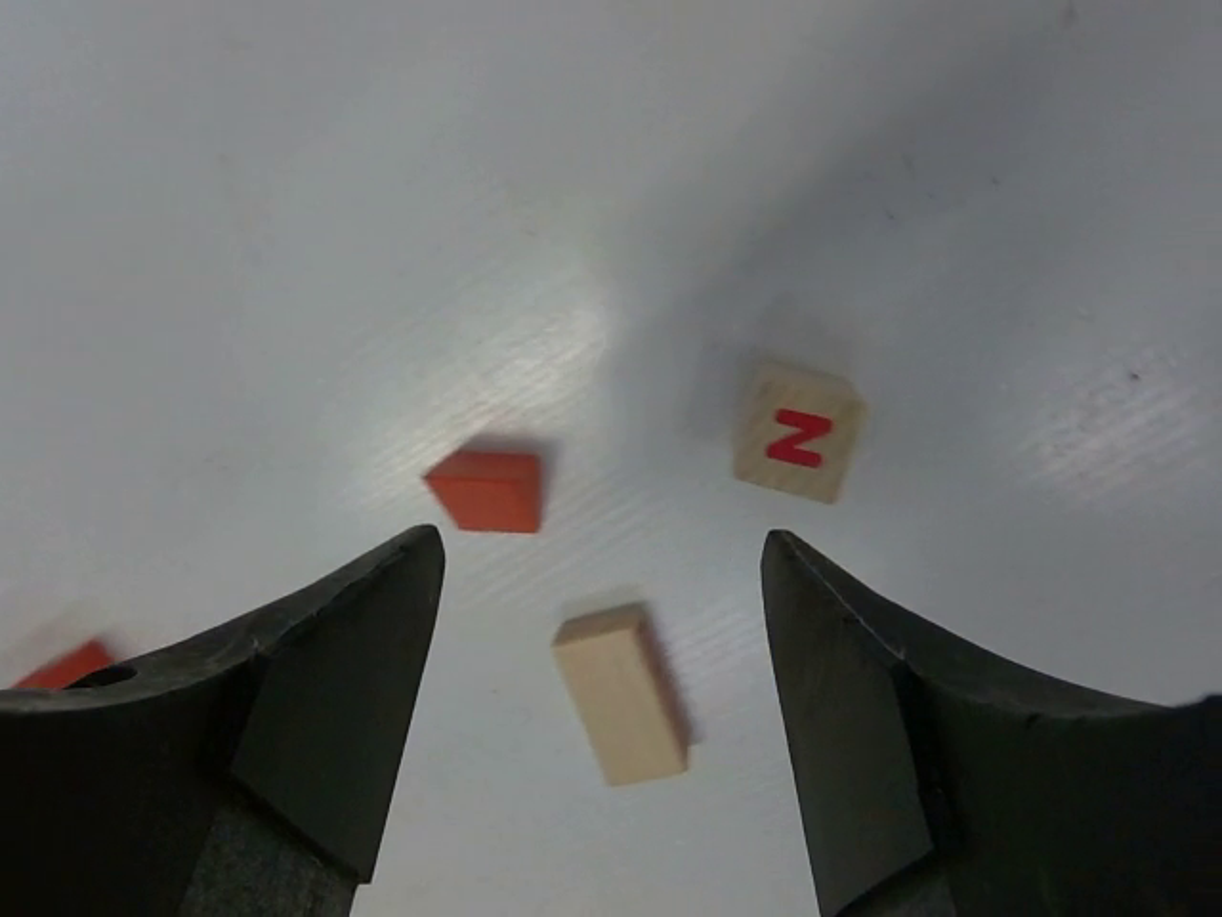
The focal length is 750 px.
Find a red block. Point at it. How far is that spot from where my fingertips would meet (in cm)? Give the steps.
Where the fingertips would meet: pixel (598, 549), depth ~ 14.9 cm
Red block: pixel (489, 490), depth ~ 22.7 cm
Ahead = object depth - fingertip depth = 22.7 - 14.9 = 7.8 cm
Right of the fingertips ~ -3.6 cm
Down from the fingertips ~ -0.8 cm
Distance = sqrt(ahead**2 + right**2 + down**2) = sqrt(7.8**2 + (-3.6)**2 + (-0.8)**2) = 8.6 cm
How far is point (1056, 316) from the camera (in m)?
0.214
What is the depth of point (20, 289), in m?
0.255
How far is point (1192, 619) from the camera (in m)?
0.232
